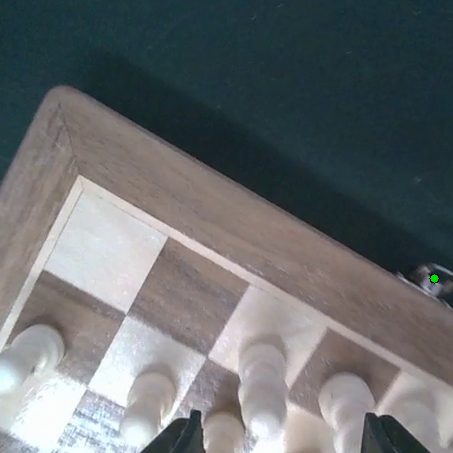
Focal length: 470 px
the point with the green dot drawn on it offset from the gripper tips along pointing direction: 8 cm
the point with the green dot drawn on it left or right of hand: right
